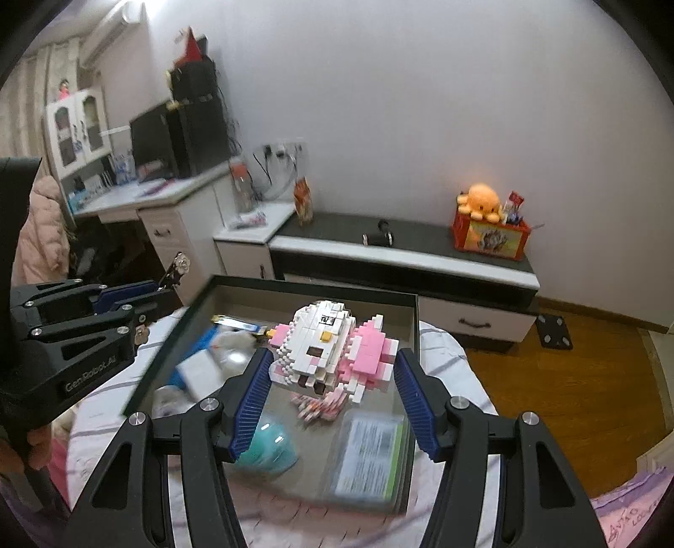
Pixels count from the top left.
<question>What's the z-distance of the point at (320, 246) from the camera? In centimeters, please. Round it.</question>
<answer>105 cm</answer>
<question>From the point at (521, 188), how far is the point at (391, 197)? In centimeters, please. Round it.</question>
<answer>65 cm</answer>
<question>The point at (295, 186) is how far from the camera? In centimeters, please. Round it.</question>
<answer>109 cm</answer>
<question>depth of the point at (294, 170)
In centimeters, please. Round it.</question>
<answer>119 cm</answer>
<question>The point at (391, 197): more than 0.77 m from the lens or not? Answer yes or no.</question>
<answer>yes</answer>
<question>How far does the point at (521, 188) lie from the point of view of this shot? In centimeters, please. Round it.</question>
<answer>90 cm</answer>
